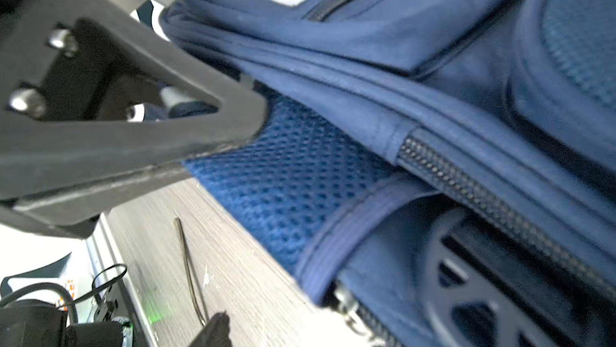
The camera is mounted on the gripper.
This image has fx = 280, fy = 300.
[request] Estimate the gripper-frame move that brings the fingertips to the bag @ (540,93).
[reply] right by 5.9cm / up by 7.1cm / forward by 0.9cm
